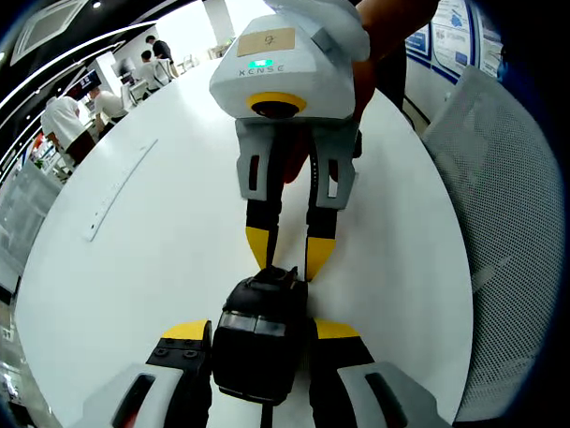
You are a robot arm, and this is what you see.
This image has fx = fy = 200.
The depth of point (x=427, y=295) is 13.6 cm.
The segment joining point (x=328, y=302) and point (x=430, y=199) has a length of 17.0 cm.
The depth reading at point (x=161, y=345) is 6.2 cm.
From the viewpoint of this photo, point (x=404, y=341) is 11.9 cm away.
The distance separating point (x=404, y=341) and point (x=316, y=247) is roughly 11.5 cm.
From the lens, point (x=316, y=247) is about 15.0 cm away.
